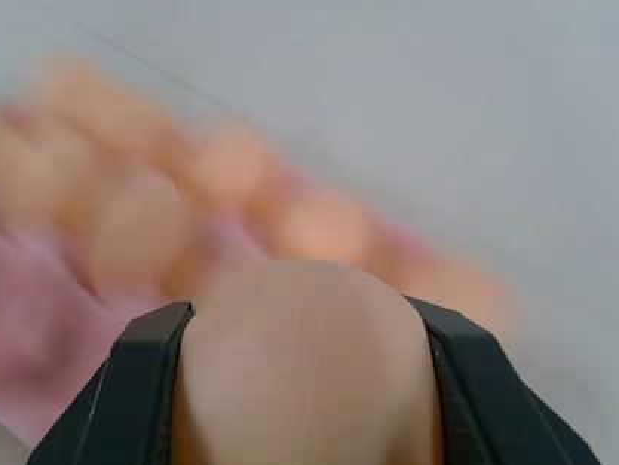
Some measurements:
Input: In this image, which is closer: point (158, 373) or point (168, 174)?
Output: Point (158, 373).
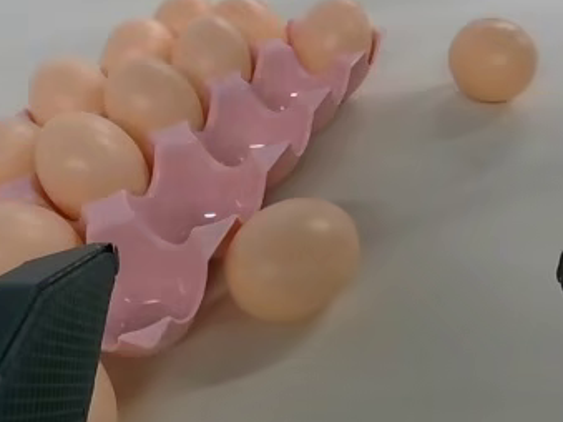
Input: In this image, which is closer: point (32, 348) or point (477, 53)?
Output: Point (32, 348).
